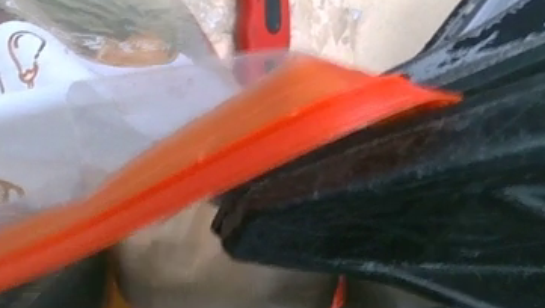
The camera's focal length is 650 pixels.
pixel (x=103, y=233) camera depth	4in.
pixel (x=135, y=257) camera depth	5in.
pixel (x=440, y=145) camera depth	3in.
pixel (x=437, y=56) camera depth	4in.
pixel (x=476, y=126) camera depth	3in.
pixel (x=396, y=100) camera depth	3in.
